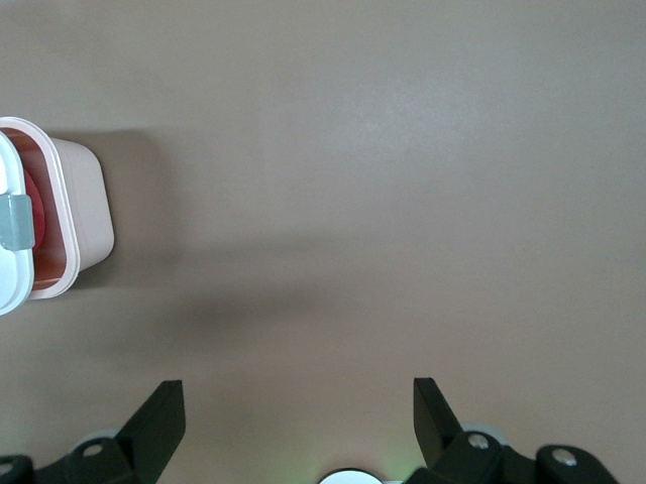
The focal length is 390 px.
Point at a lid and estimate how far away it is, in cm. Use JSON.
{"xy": [16, 219], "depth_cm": 45.3}
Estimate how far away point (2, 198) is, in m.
0.445
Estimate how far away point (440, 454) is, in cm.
11.2
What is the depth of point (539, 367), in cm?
65.1
